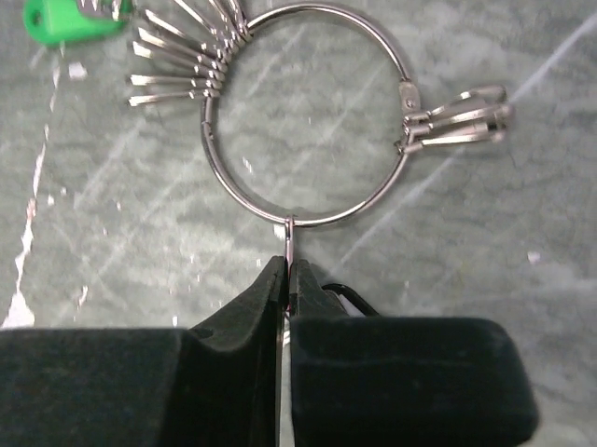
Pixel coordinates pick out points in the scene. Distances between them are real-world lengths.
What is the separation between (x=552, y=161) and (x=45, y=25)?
208mm

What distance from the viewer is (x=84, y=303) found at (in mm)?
177

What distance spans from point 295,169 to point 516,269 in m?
0.09

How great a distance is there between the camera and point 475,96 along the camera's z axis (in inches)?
5.14

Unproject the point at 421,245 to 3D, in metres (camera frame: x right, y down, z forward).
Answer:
(0.046, 0.010, 0.144)

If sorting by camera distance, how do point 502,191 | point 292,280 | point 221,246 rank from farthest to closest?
point 221,246 → point 502,191 → point 292,280

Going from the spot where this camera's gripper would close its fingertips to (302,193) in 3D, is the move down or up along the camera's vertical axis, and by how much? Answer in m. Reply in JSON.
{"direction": "up", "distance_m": 0.028}

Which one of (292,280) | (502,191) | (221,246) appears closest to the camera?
(292,280)

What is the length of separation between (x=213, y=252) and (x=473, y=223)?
10.7 cm

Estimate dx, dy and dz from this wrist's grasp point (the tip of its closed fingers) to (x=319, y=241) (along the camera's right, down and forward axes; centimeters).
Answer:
(0.9, -0.8, 0.1)

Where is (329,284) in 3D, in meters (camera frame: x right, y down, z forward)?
(0.010, 0.026, 0.153)

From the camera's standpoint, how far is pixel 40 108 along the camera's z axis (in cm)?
16.3

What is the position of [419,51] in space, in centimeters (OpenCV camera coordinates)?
(4.1, -6.2, 13.2)

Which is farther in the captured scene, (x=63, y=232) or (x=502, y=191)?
(x=63, y=232)

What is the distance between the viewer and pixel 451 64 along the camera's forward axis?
0.431ft

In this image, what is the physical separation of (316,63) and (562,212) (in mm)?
107

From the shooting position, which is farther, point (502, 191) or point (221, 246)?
point (221, 246)

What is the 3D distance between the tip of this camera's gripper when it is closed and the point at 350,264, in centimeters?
2.1

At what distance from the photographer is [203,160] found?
6.05 inches

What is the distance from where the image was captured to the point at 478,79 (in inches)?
5.14

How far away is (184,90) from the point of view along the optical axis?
0.15 meters

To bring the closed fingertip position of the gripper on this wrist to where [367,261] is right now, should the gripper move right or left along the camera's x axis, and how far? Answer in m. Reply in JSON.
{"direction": "right", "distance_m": 0.028}

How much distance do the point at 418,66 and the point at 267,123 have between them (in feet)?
0.20

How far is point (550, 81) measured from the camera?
0.13m

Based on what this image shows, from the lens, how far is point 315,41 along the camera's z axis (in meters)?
0.14

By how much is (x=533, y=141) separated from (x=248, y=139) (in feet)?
0.35

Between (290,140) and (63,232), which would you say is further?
(63,232)
